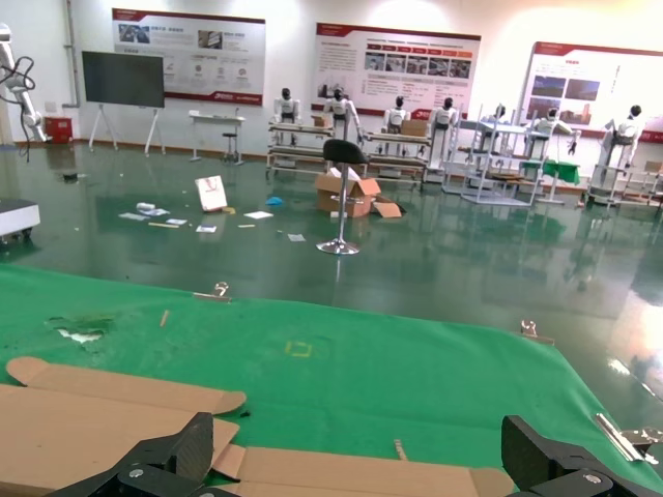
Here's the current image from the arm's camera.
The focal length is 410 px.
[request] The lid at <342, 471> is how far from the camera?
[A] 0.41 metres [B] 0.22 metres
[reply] [A]
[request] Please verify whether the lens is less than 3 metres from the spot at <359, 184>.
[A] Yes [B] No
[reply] [B]
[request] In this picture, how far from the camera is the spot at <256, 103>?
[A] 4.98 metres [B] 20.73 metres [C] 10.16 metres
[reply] [A]
